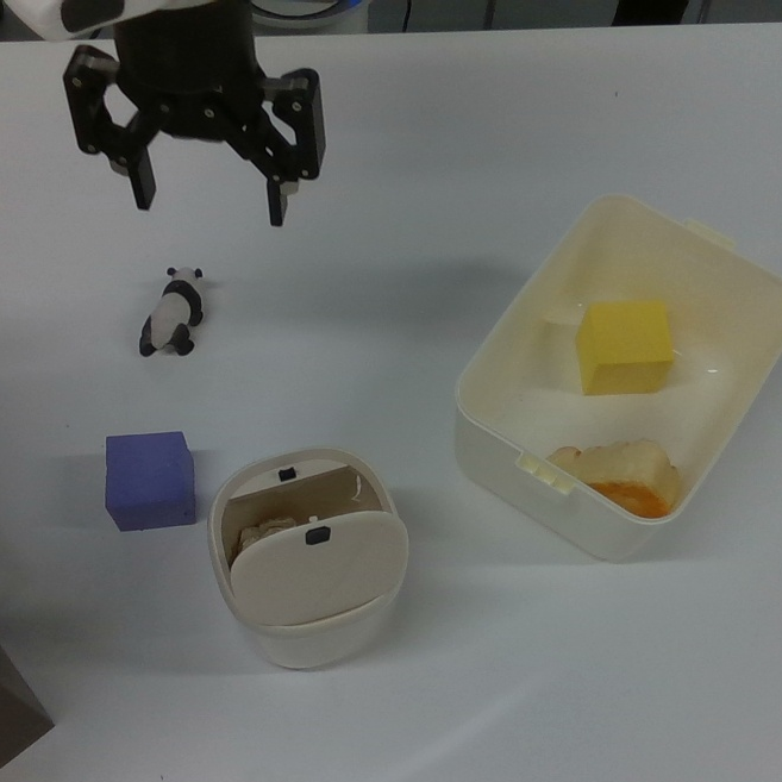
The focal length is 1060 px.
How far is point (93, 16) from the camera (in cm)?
49.3
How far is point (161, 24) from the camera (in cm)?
52.6
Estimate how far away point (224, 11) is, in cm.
53.2
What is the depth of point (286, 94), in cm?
59.1
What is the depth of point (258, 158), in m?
0.624
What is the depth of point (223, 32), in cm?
54.0
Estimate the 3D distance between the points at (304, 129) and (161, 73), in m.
0.087
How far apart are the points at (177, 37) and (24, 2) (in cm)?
7.9
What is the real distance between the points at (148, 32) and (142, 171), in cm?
14.0
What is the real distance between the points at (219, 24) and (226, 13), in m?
0.006
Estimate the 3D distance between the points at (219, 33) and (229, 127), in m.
0.067
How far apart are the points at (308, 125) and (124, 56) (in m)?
0.105
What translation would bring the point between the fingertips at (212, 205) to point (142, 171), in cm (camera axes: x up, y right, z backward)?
1.7, -4.1, 1.9
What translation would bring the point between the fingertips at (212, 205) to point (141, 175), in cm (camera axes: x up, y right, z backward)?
1.4, -4.1, 2.1
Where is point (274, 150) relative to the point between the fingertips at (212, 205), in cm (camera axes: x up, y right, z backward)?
2.5, 4.3, 3.7
